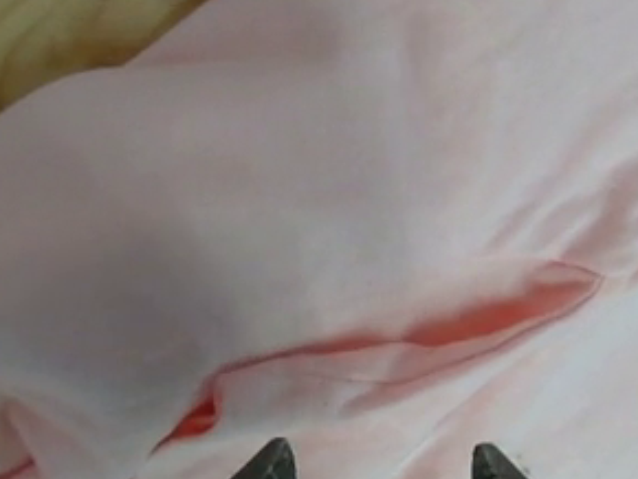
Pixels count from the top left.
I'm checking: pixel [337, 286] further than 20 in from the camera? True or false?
false
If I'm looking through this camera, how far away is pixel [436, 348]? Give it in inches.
Depth: 7.3 in.
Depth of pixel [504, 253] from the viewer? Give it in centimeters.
18.5 cm.
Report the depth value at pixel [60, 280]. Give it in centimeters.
Roughly 13.9 cm.
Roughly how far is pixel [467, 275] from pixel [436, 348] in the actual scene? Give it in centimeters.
Approximately 1.7 cm.
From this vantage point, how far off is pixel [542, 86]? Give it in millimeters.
Around 176 mm.
